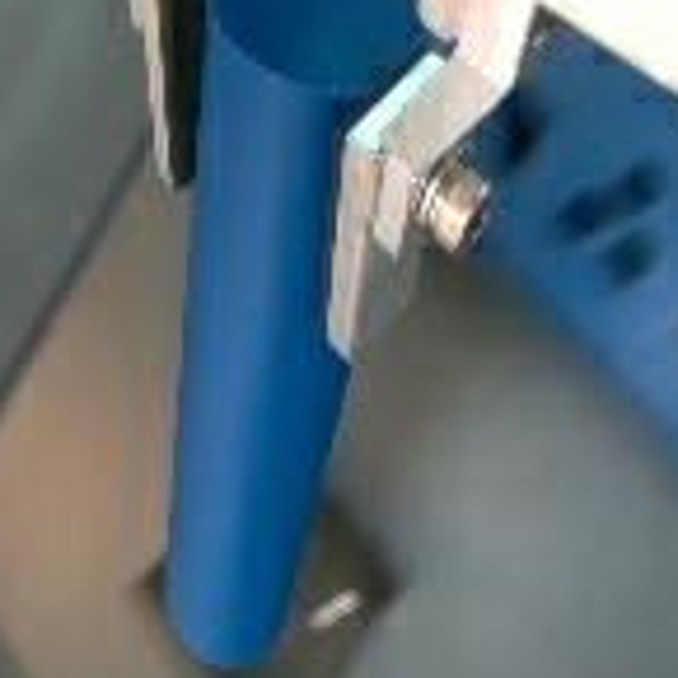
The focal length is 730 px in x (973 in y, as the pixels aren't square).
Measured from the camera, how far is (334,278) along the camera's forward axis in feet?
0.430

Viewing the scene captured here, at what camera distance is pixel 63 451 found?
1.590ft

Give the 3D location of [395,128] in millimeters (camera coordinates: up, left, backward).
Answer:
(22, -8, -105)

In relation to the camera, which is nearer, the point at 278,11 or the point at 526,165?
the point at 278,11

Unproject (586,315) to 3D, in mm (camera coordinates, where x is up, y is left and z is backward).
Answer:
(8, -119, -372)

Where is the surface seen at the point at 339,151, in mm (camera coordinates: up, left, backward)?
(24, 0, -127)

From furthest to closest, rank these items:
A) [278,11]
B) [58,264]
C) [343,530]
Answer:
[58,264] → [343,530] → [278,11]

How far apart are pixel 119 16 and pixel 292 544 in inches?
13.55

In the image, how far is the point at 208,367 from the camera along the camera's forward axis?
162mm

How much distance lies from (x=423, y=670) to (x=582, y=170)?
22.3cm

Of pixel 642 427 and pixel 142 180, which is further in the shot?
pixel 142 180

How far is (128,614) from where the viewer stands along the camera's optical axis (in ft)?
1.530

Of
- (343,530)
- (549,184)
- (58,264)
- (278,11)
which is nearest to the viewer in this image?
(278,11)

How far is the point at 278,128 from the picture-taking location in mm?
124

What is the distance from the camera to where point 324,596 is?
1.419 ft

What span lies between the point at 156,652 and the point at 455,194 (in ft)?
1.372

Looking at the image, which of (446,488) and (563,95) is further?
(446,488)

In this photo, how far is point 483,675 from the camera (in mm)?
419

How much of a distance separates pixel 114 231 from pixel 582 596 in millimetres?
334

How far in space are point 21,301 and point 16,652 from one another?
185 millimetres

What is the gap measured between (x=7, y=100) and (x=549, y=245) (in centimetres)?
32.7

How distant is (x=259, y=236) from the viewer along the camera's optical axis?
0.450 ft

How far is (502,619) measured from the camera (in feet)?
1.374
